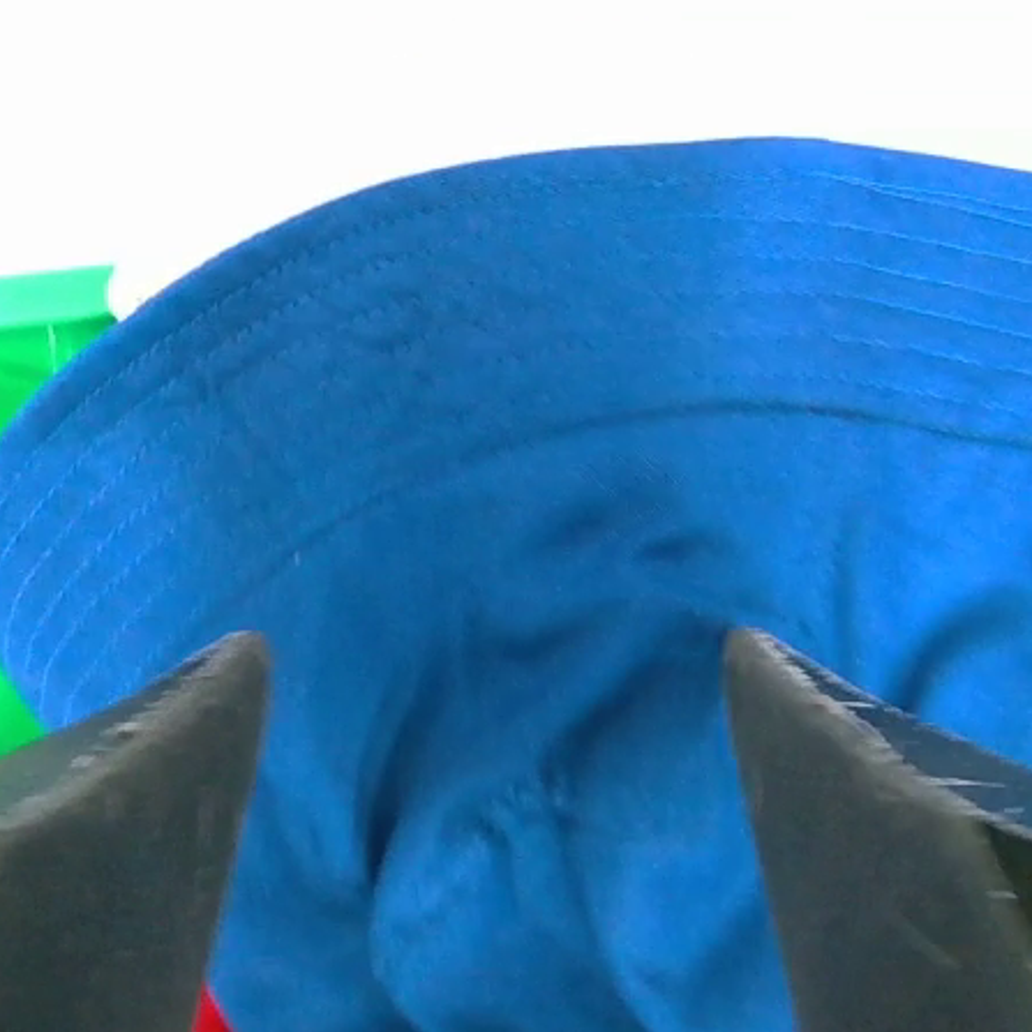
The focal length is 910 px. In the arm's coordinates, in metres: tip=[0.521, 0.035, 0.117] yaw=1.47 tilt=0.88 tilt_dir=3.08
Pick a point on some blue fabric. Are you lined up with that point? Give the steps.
Blue fabric: pixel (328, 451)
Going straight down, the gripper lands at: (500, 628)
Gap right in the picture ≈ -0.031 m
Gap up in the picture ≈ 0.033 m
Picture right, in the arm's axes = (cos(yaw), sin(yaw)) = (cos(1.47), sin(1.47)) = (0.101, 0.995)
Picture up, in the arm's axes = (-sin(yaw), cos(yaw)) = (-0.995, 0.101)
Move = gap right × picture right + gap up × picture up = -0.031 × (0.101, 0.995) + 0.033 × (-0.995, 0.101) = (-0.036, -0.028) m
New position = tip + move = (0.521, 0.035) + (-0.036, -0.028) = (0.485, 0.007) m
Length of the move = √((-0.036)² + (-0.028)²) = 0.046 m
Lined up (within 0.02 m)? 0.046 ≥ 0.02, so no
